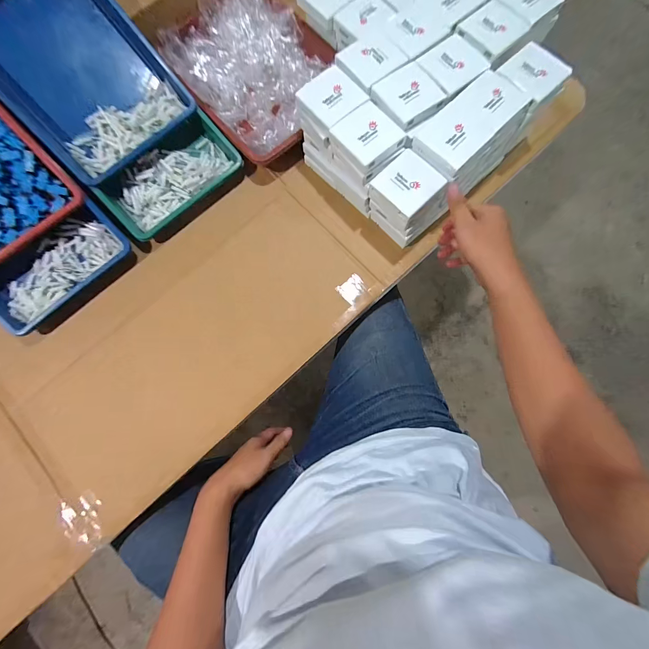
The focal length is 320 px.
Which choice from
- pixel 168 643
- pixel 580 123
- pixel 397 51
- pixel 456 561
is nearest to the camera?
pixel 456 561

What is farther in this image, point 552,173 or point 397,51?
point 552,173

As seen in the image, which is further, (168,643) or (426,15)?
(426,15)

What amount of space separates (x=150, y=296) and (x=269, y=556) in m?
0.453

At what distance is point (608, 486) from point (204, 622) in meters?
0.437

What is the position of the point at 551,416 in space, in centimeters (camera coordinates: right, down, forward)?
(25.0, 10.2, 34.9)

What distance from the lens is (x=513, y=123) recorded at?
0.500 meters

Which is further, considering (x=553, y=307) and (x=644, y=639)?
(x=553, y=307)

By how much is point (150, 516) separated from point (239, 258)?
470 mm

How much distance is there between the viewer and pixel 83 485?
50.0 cm

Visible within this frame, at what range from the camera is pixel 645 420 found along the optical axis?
1.344 meters

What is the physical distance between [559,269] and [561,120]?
35.92 inches

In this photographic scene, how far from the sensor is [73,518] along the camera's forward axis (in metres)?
0.489

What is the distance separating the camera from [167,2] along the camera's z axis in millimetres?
597

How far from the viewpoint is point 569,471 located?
328 millimetres

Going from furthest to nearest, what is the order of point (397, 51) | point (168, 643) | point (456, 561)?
1. point (397, 51)
2. point (168, 643)
3. point (456, 561)

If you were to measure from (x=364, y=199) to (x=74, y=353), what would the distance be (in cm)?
57.0

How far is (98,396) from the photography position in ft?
1.783

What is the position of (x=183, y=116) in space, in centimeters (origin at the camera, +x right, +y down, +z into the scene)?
(-25.5, -37.7, 57.3)

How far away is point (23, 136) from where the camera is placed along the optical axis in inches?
20.15

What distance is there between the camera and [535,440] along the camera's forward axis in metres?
0.365

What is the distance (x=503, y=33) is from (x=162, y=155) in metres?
0.611

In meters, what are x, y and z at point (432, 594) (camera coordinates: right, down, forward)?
(0.074, 0.186, 0.218)
